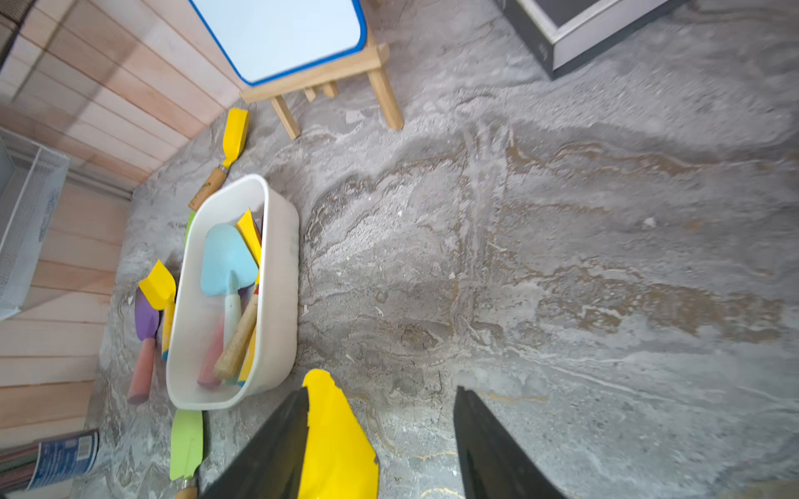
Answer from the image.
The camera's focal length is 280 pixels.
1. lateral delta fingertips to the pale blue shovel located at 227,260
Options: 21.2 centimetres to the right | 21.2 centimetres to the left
21.2 centimetres to the left
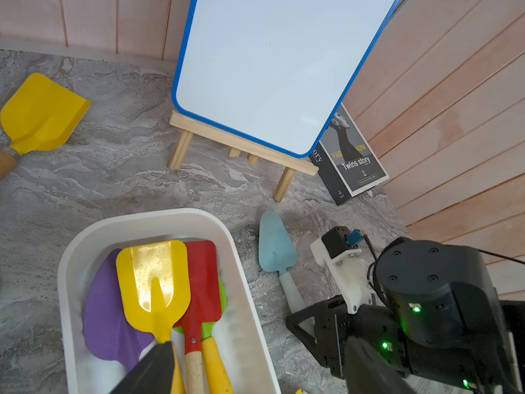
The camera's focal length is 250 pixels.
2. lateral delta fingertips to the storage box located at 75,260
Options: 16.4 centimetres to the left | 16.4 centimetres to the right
16.4 centimetres to the left
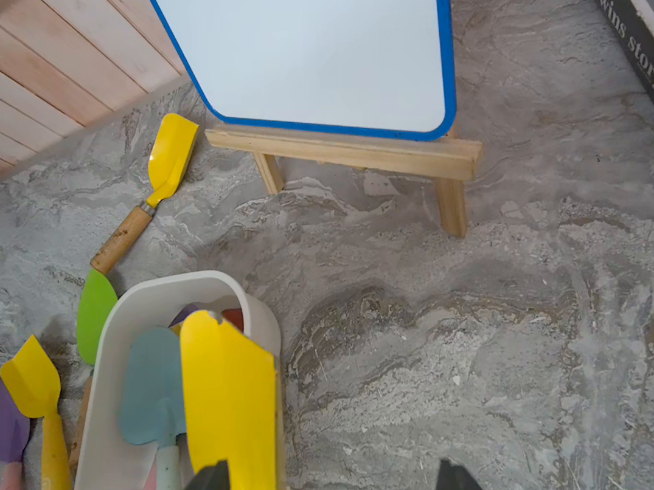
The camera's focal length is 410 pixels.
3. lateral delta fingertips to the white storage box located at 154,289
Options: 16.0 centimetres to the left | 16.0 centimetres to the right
16.0 centimetres to the left
